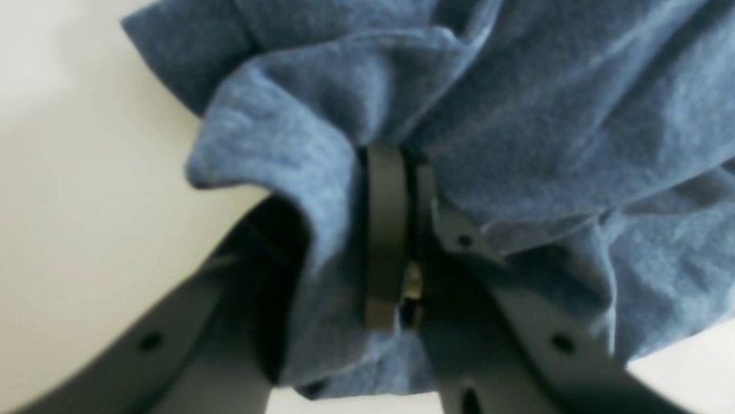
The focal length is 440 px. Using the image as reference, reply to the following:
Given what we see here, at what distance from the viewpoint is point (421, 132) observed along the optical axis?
4.35 inches

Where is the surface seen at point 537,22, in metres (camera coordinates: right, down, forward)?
(0.042, -0.045, 0.107)

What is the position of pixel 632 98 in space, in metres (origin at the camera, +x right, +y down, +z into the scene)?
(0.070, -0.029, 0.115)

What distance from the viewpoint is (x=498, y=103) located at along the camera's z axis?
0.360 feet

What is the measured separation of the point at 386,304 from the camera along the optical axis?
9.6cm

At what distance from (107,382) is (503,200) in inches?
3.75

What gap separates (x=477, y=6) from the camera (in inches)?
4.16

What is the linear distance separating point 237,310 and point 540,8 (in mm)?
97

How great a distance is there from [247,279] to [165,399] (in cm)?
2.6

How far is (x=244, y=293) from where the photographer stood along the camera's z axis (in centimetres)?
7.6

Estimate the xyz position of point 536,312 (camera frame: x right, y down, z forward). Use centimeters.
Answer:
(2.6, 1.6, 6.9)

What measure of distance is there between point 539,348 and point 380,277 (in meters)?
0.038

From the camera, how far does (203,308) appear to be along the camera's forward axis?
0.069 meters

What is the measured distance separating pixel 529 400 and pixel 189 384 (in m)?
0.046

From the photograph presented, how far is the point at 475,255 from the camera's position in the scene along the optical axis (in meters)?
0.082

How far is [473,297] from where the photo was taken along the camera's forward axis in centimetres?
7.6

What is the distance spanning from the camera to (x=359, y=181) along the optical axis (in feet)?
0.327

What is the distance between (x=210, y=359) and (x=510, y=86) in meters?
0.090
